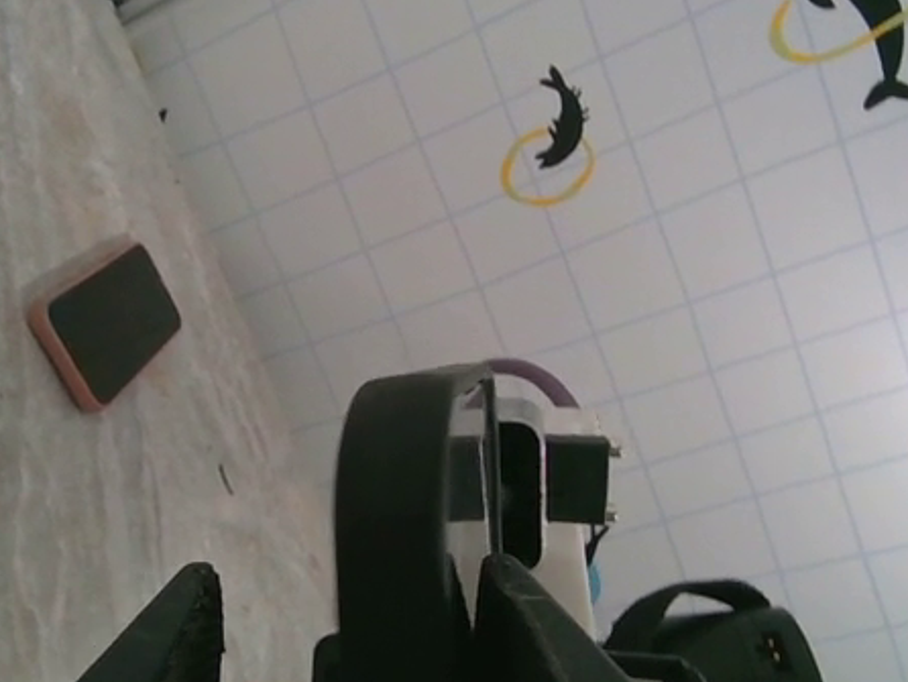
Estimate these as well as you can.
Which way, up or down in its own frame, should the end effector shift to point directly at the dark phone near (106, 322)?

down

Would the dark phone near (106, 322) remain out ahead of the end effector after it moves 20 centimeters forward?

yep

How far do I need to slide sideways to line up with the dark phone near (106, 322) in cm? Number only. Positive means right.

-14.9

